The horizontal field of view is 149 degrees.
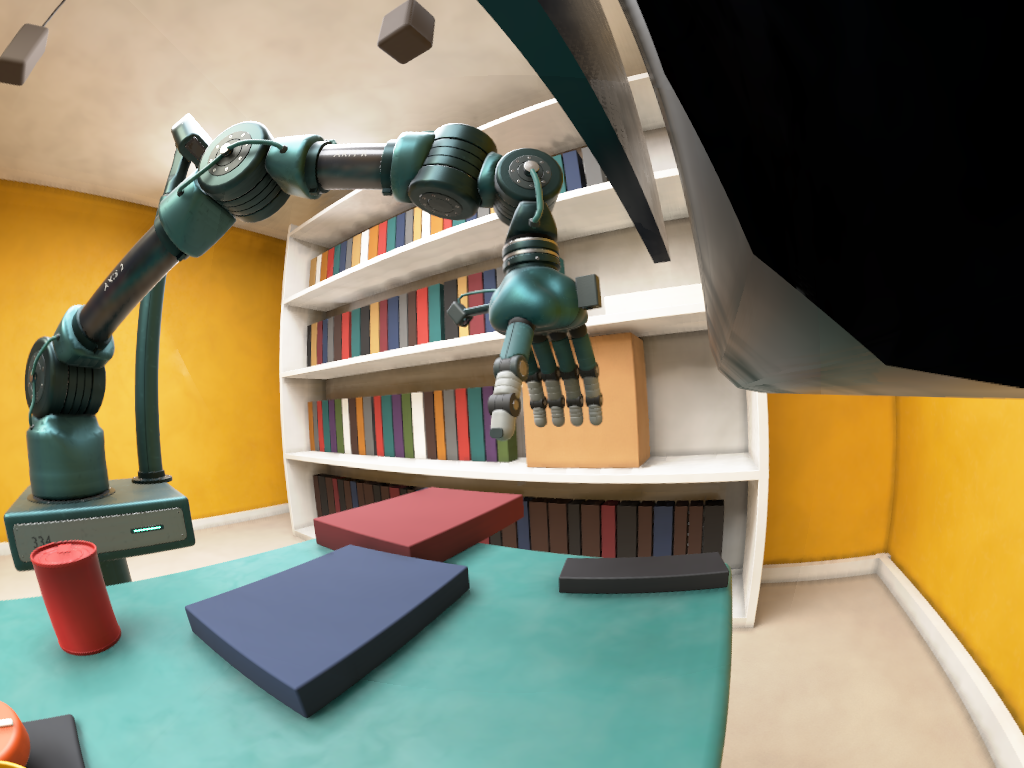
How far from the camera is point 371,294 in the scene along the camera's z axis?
2.66 metres

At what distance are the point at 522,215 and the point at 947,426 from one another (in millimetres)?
1594

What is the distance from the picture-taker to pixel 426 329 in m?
2.16

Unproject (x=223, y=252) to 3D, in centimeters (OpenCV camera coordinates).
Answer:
(-263.3, -120.0, 277.5)

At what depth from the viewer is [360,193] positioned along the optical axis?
2224 millimetres

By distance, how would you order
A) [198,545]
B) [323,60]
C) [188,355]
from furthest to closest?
[188,355] > [198,545] > [323,60]

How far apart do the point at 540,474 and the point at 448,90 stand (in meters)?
2.10

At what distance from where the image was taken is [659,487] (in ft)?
5.61

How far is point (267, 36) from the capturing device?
1083 millimetres

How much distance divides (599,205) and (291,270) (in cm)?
237.9

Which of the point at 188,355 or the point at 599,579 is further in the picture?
the point at 188,355

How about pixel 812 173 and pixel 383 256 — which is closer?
pixel 812 173

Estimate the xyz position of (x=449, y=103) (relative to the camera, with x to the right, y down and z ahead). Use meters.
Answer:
(-0.370, -1.662, 1.899)

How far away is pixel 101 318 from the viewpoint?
1.059ft

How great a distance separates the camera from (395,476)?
2523 mm

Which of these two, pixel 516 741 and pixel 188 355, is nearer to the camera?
pixel 516 741

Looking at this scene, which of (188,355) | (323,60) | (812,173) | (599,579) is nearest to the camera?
(812,173)

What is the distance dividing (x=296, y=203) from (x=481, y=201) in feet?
10.64

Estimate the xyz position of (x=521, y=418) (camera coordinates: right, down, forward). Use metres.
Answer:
(0.050, 0.182, 2.069)

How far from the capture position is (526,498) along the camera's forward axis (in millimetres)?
1900

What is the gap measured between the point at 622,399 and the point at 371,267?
1.59 metres

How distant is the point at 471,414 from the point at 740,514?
140.8 centimetres

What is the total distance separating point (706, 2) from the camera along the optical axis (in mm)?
81
